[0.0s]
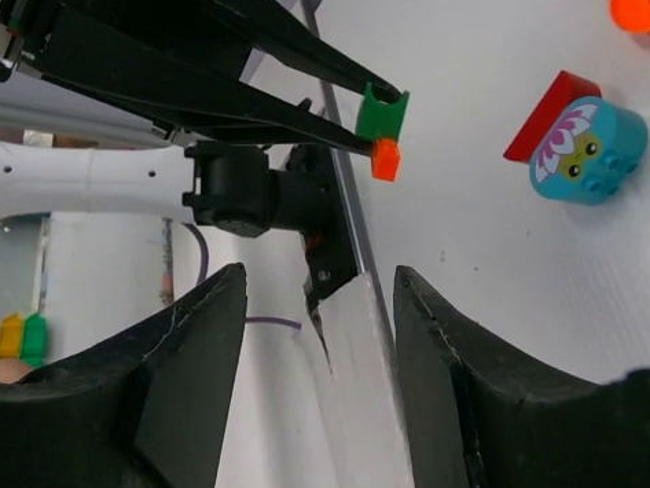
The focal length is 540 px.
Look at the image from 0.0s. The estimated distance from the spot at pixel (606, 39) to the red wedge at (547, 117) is 64 mm.
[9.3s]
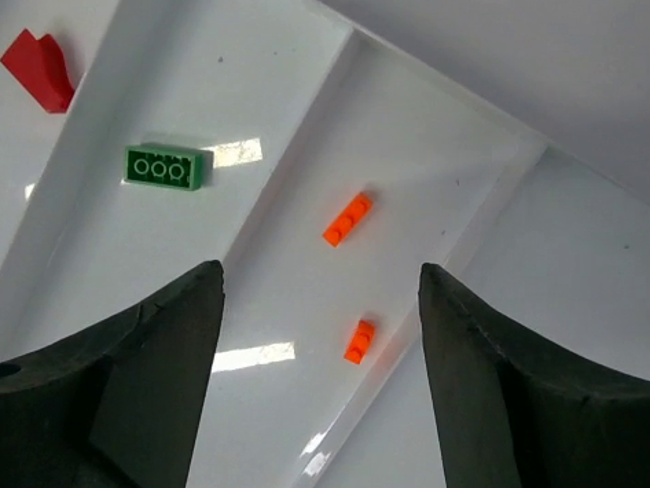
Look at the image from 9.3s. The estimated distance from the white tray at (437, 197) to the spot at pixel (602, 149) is 68 mm.
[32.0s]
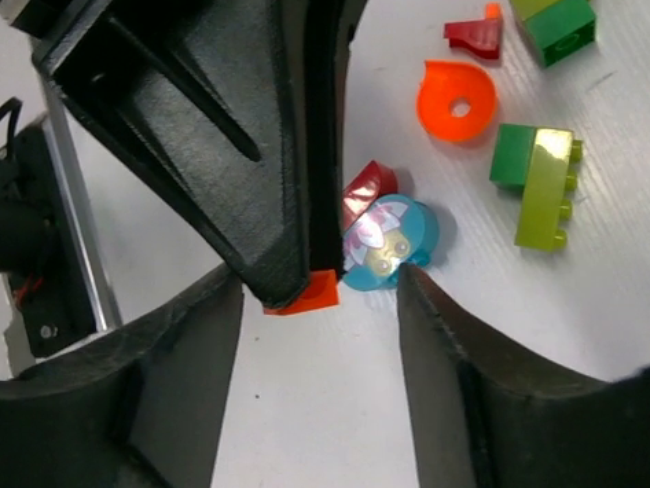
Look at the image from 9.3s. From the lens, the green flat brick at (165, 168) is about 232 mm away.
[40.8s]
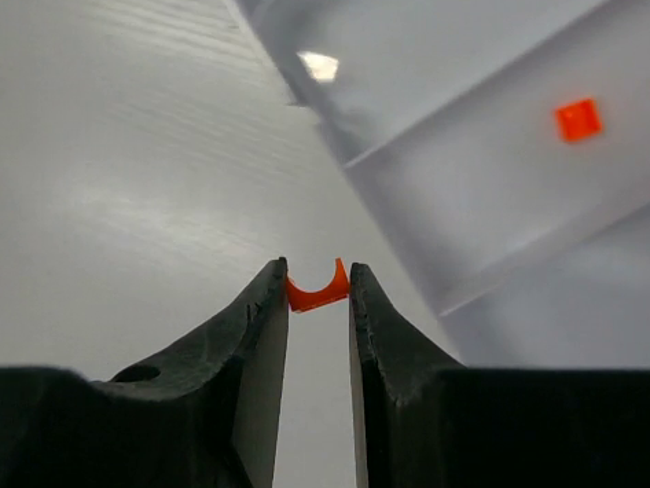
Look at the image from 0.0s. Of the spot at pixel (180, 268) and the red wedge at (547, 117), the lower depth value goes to the red wedge at (547, 117).
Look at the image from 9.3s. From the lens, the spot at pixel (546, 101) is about 211 mm away.
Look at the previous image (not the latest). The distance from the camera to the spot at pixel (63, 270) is 452 mm.
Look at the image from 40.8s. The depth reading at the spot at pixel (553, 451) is 31 mm.
